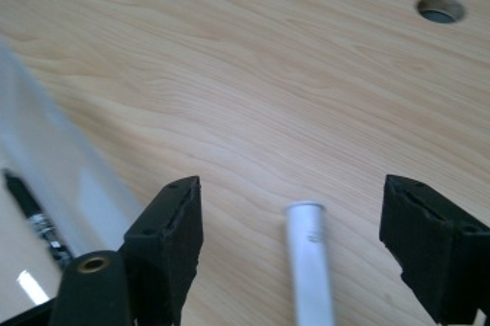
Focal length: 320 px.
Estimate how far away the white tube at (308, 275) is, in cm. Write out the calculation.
Actual span ~ 2.0 cm
Endpoints: (292, 277), (328, 274)
Span in pixels = sqrt((328 - 292)**2 + (277 - 274)**2) = 36 px
Distance from the camera = focal length * actual span / span in pixels = 320 * 2.0 / 36 = 17.8 cm
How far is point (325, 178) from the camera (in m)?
0.23
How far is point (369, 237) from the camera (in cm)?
20.6
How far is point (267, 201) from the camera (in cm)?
22.1
